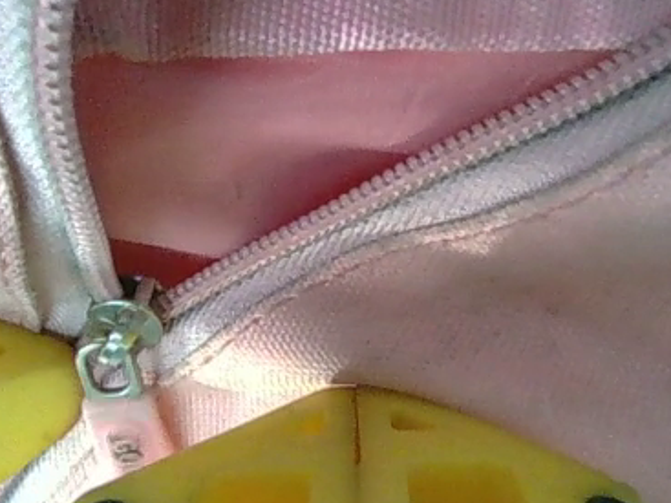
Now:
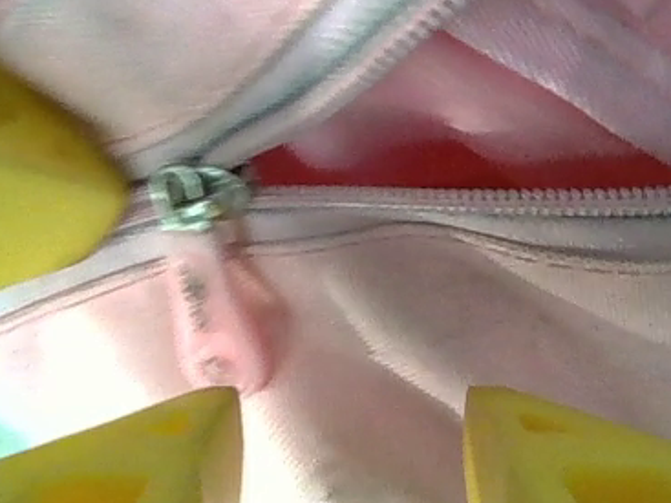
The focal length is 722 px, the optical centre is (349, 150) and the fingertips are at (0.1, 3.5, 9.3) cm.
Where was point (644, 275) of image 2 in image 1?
[593, 194]
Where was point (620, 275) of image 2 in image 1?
[569, 207]
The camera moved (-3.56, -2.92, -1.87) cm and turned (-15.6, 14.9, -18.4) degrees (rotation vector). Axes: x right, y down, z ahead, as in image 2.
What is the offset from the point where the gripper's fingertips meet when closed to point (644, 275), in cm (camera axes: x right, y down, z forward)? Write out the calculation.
In image 1: (593, 194)
Lens distortion: small
Corrected for the turn = (593, 194) rotated by (15.6, -14.9, 18.4) degrees = (406, 43)
Shift in x = 406 - 644 = -238 px
Pixels from centre = 406 - 349 = 57 px
Depth = (focal length · move right - pixels from centre · move ahead) / shift = (722 · (-3.56) - 57 · (-1.87)) / (-238) = (-2570.32 - (-106.59)) / (-238) = -2463.73 / (-238) = 10.4 cm
Right of the camera = (x - centre x) · depth / focal length = (644 - 349) · 10.4 / 722 = 4.2 cm
Down from the camera = (y - centre y) · depth / focal length = (275 - 150) · 10.4 / 722 = 1.8 cm
From the fingertips = (right, down, depth) - fingertips = (4.2, 1.8, 10.4) - (0.1, 3.5, 9.3) = (4.1, -1.7, 1.1) cm
Between the fingers? no
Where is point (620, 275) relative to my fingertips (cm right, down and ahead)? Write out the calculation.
In image 1: (569, 207)
Lens distortion: small
Corrected for the turn = (569, 207) rotated by (15.6, -14.9, 18.4) degrees = (381, 48)
Shift in x = 381 - 620 = -239 px
Pixels from centre = 381 - 349 = 32 px
Depth = (focal length · move right - pixels from centre · move ahead) / shift = (722 · (-3.56) - 32 · (-1.87)) / (-239) = (-2570.32 - (-59.84)) / (-239) = -2510.48 / (-239) = 10.5 cm
Right of the camera = (x - centre x) · depth / focal length = (620 - 349) · 10.5 / 722 = 3.9 cm
Down from the camera = (y - centre y) · depth / focal length = (275 - 150) · 10.5 / 722 = 1.8 cm
From the fingertips = (right, down, depth) - fingertips = (3.9, 1.8, 10.5) - (0.1, 3.5, 9.3) = (3.8, -1.7, 1.2) cm
Between the fingers? no
